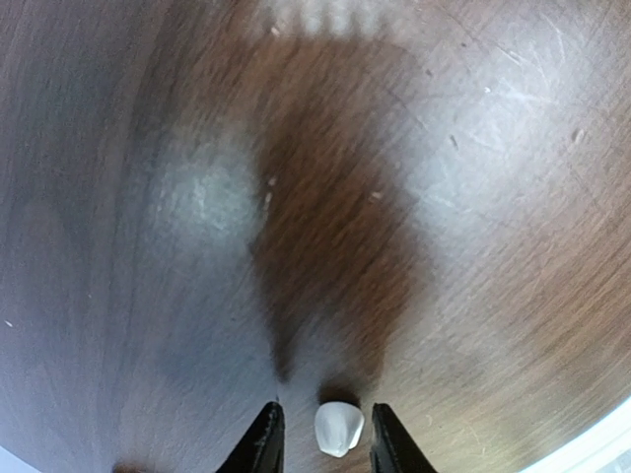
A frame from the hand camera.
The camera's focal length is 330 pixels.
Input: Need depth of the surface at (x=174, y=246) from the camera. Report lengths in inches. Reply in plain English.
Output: The z-distance from the camera to the surface at (x=174, y=246) is 2.9in.
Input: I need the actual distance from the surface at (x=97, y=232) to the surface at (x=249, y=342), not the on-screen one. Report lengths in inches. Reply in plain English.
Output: The direct distance between the surface at (x=97, y=232) and the surface at (x=249, y=342) works out to 2.0in.
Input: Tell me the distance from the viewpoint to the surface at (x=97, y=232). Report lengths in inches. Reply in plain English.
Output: The camera is separated from the surface at (x=97, y=232) by 2.8in.
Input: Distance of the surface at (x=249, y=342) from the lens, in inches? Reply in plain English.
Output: The camera sees the surface at (x=249, y=342) at a depth of 3.5in.
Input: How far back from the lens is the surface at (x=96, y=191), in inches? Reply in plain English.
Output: Relative to the camera, the surface at (x=96, y=191) sits at a depth of 2.6in.
